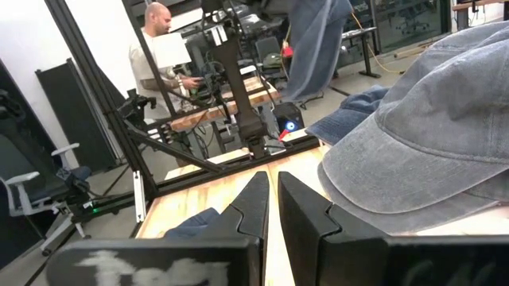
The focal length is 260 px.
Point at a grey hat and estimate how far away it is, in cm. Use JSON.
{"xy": [426, 148], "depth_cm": 22.2}
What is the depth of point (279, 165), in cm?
75.8
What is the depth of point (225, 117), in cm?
176.5
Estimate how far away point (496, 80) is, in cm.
19.0
